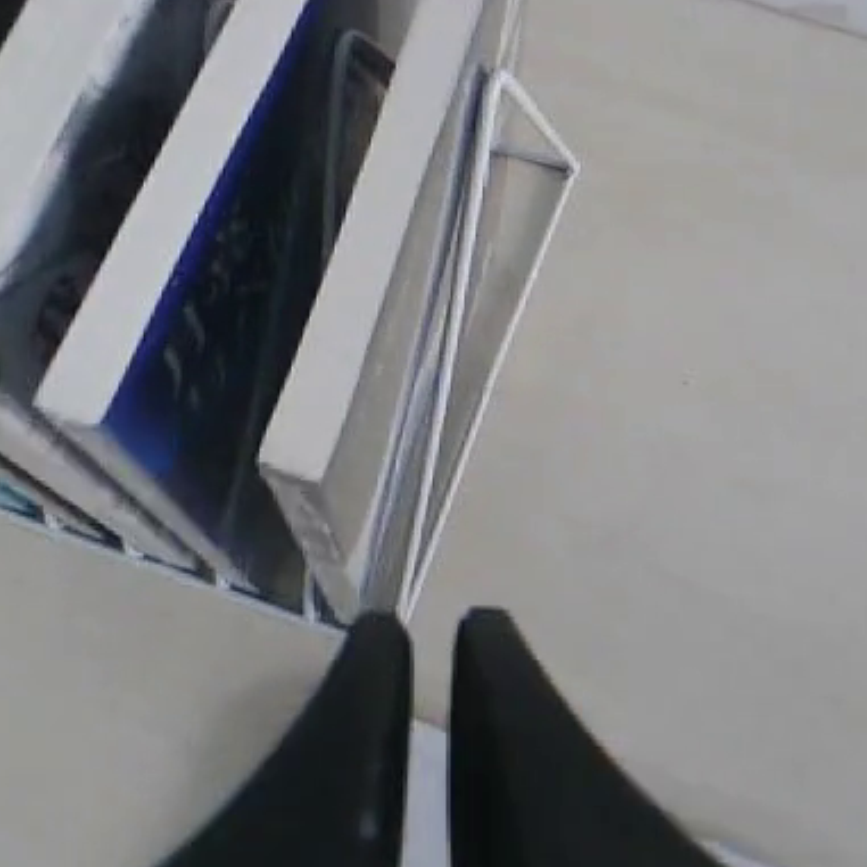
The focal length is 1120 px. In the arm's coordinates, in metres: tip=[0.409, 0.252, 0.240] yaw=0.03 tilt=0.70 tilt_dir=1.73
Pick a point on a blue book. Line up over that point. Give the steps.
Blue book: at (253, 271)
Where the gripper would land: (505, 755)
Gap right in the picture ≈ -0.046 m
Gap up in the picture ≈ 0.089 m
Picture right, in the arm's axes = (cos(yaw), sin(yaw)) = (cos(0.03), sin(0.03)) = (1.000, 0.030)
Picture up, in the arm's axes = (-sin(yaw), cos(yaw)) = (-0.030, 1.000)
Move = gap right · picture right + gap up · picture up = -0.046 · (1.000, 0.030) + 0.089 · (-0.030, 1.000) = (-0.049, 0.088) m
Target = tip + move = (0.409, 0.252) + (-0.049, 0.088) = (0.360, 0.340) m
Distance to move = √((-0.049)² + 0.088²) = 0.101 m
Lined up already (within 0.02 m)? 0.101 ≥ 0.02, so no
